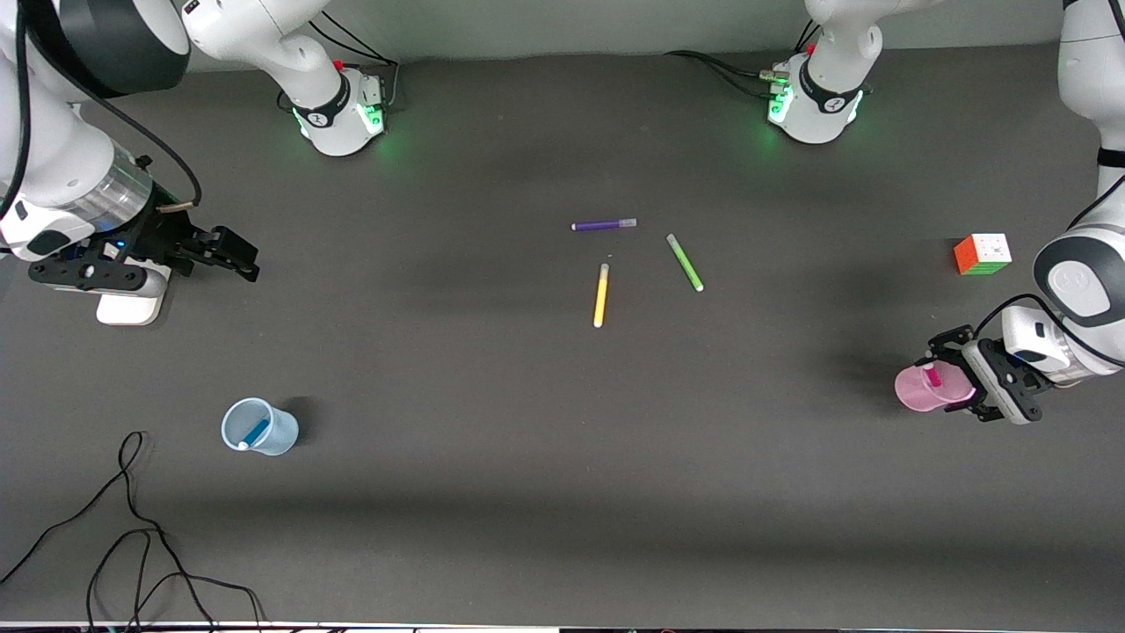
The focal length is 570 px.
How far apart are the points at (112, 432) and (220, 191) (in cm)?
53.0
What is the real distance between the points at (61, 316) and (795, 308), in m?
1.468
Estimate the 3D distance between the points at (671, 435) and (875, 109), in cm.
84.9
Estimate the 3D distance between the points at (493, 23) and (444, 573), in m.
1.120
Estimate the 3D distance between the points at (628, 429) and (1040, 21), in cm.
127.6
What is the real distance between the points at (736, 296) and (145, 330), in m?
1.175
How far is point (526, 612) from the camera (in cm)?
93.8
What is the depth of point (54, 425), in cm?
108.8
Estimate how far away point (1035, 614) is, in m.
0.904
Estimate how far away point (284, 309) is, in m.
1.146
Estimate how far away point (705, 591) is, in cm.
93.7
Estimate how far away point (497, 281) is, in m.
1.151
